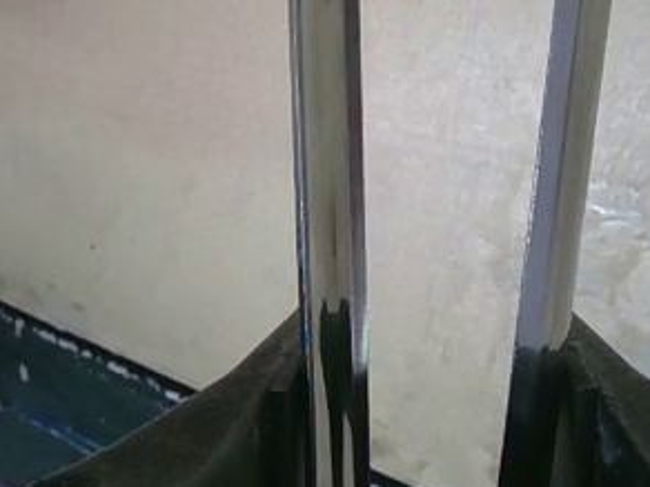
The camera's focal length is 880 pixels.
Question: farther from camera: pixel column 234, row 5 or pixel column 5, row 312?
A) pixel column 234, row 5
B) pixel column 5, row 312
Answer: B)

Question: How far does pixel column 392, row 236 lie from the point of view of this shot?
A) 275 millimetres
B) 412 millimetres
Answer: A)

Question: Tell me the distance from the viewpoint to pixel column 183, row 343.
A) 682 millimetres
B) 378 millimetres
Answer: B)

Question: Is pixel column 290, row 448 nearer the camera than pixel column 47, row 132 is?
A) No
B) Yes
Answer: B)

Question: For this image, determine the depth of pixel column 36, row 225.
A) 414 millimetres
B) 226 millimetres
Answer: A)

